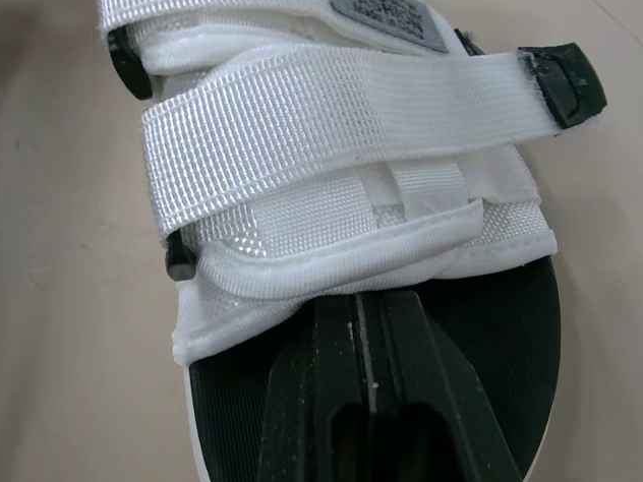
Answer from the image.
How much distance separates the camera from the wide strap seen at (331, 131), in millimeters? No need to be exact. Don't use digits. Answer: seventy-five millimetres
